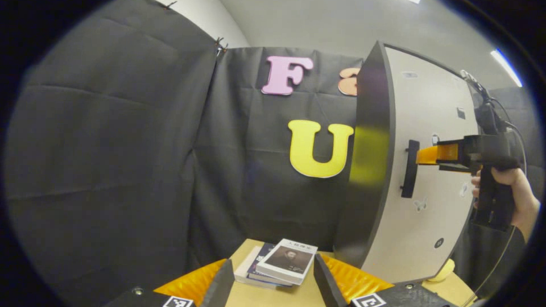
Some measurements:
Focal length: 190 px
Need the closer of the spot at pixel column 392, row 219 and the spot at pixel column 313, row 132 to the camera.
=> The spot at pixel column 392, row 219 is nearer the lens.
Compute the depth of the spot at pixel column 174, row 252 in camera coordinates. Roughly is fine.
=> Close to 738 millimeters.
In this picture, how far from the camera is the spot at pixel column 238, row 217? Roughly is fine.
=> I'd say 995 millimeters.
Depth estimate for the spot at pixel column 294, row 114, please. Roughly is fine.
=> About 1025 millimeters from the camera.
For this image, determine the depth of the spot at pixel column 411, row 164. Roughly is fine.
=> Maybe 341 millimeters.
